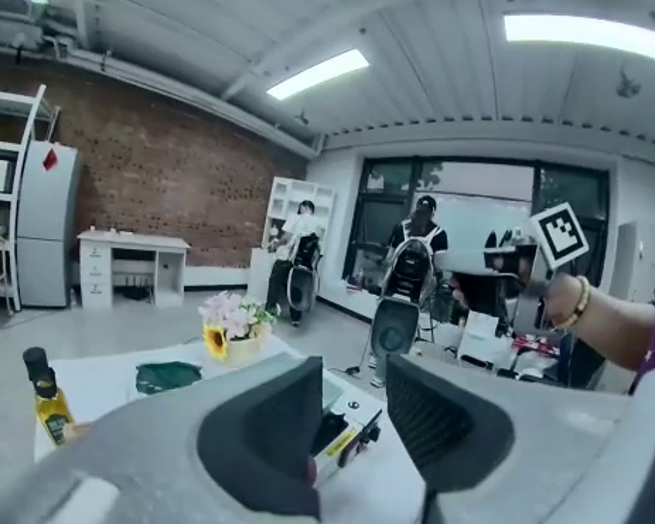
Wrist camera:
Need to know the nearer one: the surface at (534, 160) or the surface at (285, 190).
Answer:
surface at (534, 160)
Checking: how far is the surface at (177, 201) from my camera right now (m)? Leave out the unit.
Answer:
2.65
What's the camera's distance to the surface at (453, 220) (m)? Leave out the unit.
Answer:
2.75
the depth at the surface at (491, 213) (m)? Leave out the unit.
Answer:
2.38
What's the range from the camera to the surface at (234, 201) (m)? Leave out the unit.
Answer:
3.26
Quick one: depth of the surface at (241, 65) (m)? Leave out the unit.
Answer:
1.94
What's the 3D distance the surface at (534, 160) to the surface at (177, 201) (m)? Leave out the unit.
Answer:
4.89
